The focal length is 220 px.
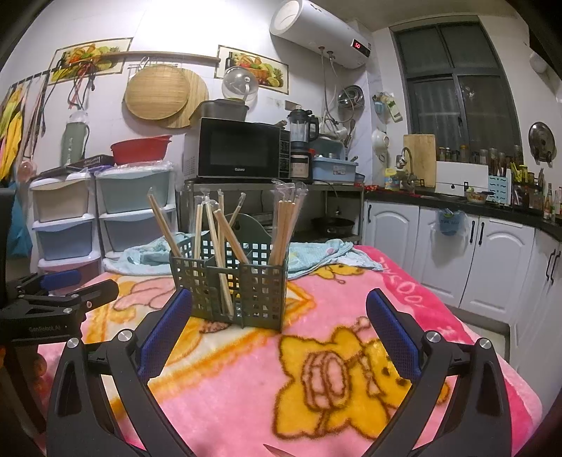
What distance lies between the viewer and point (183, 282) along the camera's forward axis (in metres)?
0.305

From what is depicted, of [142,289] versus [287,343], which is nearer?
[287,343]

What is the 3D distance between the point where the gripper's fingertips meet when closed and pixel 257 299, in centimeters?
17.7

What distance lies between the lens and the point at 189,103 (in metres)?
1.001

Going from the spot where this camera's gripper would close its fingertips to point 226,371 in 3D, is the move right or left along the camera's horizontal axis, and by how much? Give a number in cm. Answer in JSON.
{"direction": "left", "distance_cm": 6.3}

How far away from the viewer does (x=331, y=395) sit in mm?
176

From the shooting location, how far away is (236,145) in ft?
2.863

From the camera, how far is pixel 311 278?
479mm

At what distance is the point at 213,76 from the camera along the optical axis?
105.6 cm

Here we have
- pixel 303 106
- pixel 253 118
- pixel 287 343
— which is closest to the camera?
pixel 287 343

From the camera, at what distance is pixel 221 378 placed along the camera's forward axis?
0.201m

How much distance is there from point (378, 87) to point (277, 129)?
147.9cm

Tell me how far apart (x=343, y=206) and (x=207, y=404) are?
1.617 meters

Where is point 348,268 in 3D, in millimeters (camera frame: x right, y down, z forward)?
(179, 95, 529)

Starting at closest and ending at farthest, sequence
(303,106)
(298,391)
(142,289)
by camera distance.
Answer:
(298,391) < (142,289) < (303,106)

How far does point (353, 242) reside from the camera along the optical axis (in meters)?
1.472

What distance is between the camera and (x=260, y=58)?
1.196 metres

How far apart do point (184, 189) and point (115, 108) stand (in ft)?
2.333

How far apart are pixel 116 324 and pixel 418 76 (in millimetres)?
2621

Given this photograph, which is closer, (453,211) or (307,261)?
(307,261)

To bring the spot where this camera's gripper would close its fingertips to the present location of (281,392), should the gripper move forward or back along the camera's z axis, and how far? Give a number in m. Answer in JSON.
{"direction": "forward", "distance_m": 0.055}

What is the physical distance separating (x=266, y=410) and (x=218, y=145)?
0.893m

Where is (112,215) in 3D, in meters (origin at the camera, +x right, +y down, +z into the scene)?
(-0.644, -0.060, 0.650)

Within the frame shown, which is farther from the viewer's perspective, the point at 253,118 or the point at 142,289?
the point at 253,118

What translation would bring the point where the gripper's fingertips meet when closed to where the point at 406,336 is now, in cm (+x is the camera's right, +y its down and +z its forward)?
(5.1, 0.7, -6.0)

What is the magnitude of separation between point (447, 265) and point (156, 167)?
1.584 meters

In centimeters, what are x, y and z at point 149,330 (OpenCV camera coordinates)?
(-5.3, 4.1, 7.1)
